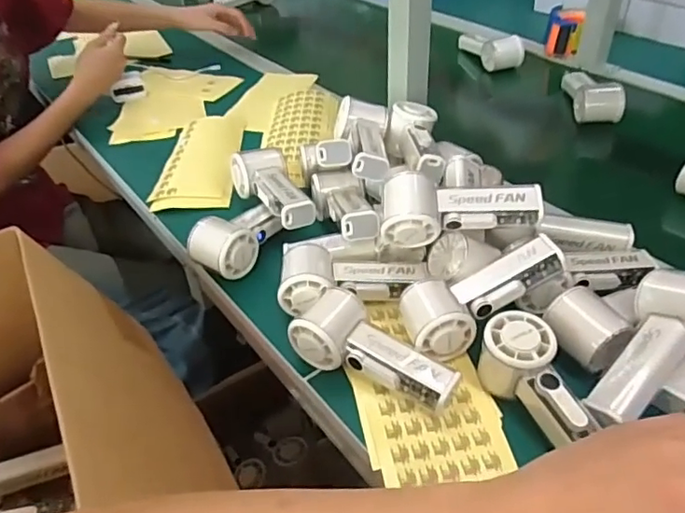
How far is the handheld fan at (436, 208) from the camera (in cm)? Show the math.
Opposite edges: (381, 210), (543, 210)
Physical size ≈ 15.9 cm
Size in the image = 543 - 381 = 162 px
Focal length ≈ 560 px
Distance = focal length · physical size / size in the image = 560 · 15.9 / 162 = 55.0 cm
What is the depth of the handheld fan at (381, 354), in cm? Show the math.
Opposite edges: (309, 309), (440, 409)
Physical size ≈ 14.6 cm
Size in the image = √((440 - 309)² + (409 - 309)²) = 165 px
Distance = focal length · physical size / size in the image = 560 · 14.6 / 165 = 49.6 cm
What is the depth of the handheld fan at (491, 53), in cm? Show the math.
Opposite edges: (458, 47), (525, 49)
Physical size ≈ 12.6 cm
Size in the image = √((525 - 458)² + (49 - 47)²) = 67 px
Distance = focal length · physical size / size in the image = 560 · 12.6 / 67 = 105.3 cm
